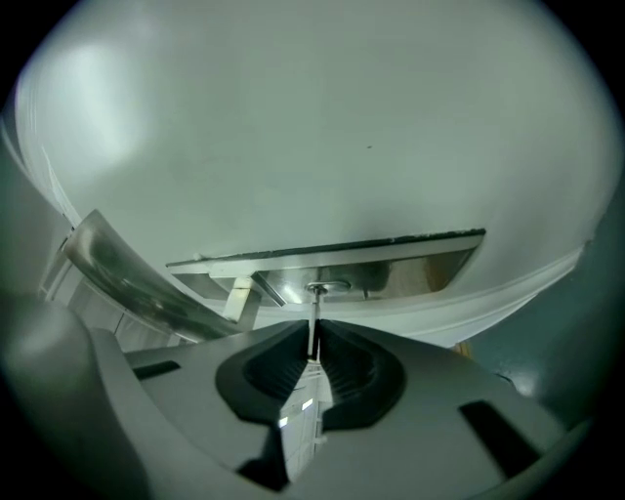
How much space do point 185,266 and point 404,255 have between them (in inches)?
7.97

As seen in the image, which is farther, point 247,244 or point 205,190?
point 247,244

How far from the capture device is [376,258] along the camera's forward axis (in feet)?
0.295

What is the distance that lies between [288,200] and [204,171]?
5.0cm

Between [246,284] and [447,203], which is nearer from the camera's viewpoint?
[447,203]

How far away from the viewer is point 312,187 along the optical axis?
69 mm

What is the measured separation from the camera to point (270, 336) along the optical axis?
75 millimetres

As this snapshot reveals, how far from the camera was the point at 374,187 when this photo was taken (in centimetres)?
6.7

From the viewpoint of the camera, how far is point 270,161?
2.40 inches

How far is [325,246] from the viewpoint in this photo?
0.098 meters

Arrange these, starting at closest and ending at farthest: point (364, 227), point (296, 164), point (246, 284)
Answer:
point (296, 164) < point (364, 227) < point (246, 284)

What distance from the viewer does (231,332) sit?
9.9 centimetres

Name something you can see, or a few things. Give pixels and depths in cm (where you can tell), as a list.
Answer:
- key [314,305]
- lock plate [391,268]: 9.4 cm
- round keyhole cylinder [318,286]: 12.0 cm

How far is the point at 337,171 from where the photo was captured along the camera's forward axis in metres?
0.063

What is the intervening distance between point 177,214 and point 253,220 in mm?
65

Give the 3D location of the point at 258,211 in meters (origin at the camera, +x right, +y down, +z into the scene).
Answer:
(-0.032, -0.022, 0.082)

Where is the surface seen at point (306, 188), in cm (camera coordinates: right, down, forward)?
(-0.4, -3.0, 7.0)

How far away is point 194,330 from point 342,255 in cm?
10.6
